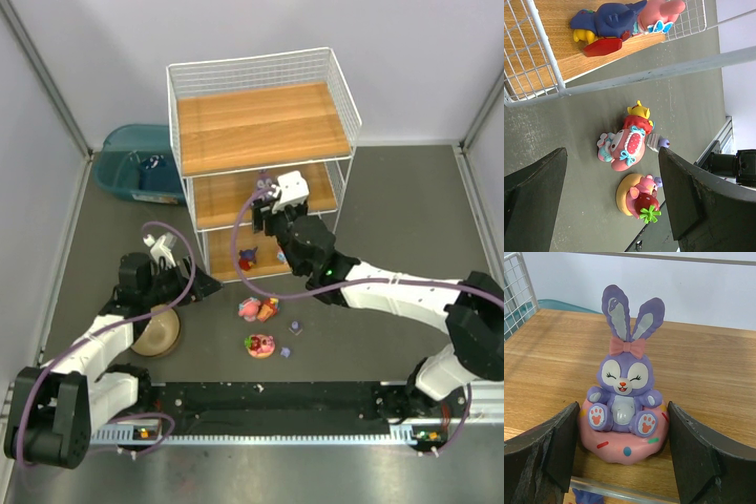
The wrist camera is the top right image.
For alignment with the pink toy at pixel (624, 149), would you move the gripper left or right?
right

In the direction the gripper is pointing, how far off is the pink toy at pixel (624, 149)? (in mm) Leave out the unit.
38

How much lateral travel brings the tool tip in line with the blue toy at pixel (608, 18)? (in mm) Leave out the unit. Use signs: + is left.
4

